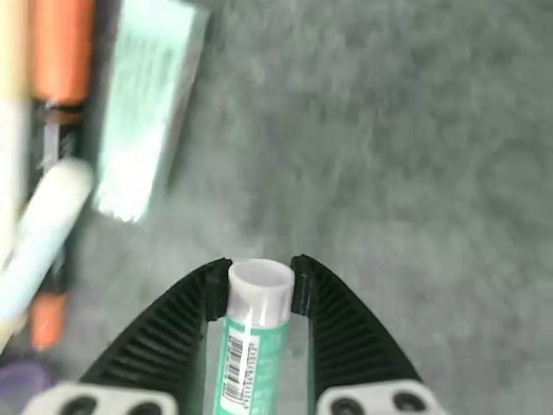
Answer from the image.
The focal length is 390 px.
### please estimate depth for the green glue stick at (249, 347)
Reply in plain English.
115 millimeters.

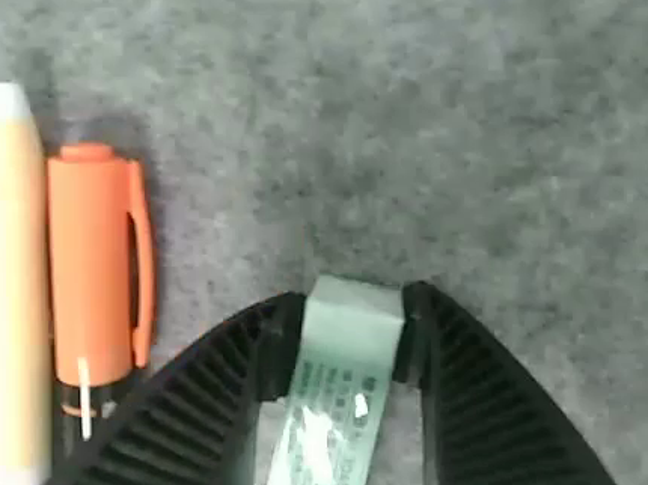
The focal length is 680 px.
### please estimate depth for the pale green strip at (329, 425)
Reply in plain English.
117 millimeters.

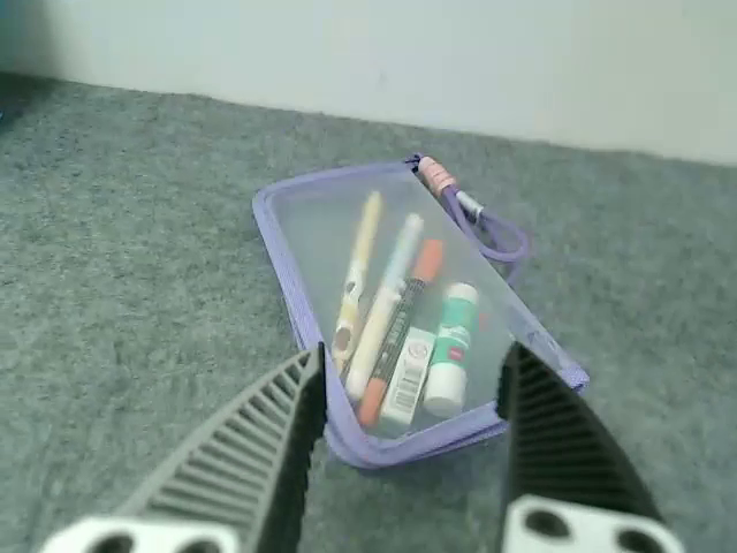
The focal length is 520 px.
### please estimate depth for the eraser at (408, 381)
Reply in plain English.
267 millimeters.

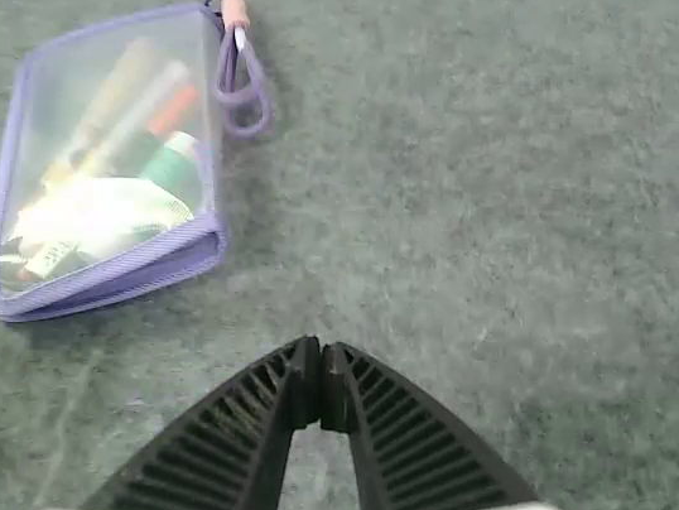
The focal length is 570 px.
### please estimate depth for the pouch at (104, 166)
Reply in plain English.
310 millimeters.

